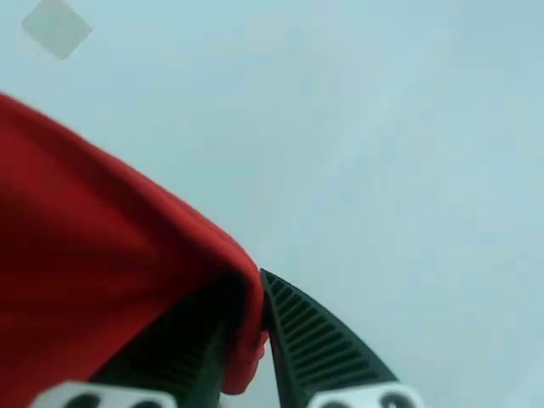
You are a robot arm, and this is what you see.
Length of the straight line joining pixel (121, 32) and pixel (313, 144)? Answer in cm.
approx. 33.3 centimetres
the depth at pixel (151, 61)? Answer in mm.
approx. 527 millimetres
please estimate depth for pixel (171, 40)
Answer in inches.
approx. 20.6 inches
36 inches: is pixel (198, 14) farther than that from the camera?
no
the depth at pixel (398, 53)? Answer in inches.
approx. 24.7 inches
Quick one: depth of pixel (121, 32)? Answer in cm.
approx. 49.6 centimetres
